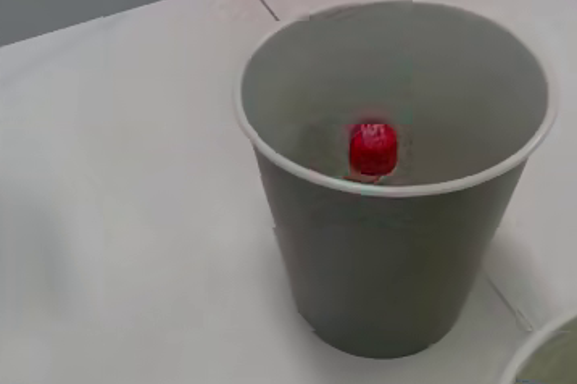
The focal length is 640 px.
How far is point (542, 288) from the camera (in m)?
0.563
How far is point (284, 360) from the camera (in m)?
0.539
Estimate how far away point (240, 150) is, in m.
0.714
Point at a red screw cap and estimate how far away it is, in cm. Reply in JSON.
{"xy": [371, 150], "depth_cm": 46.2}
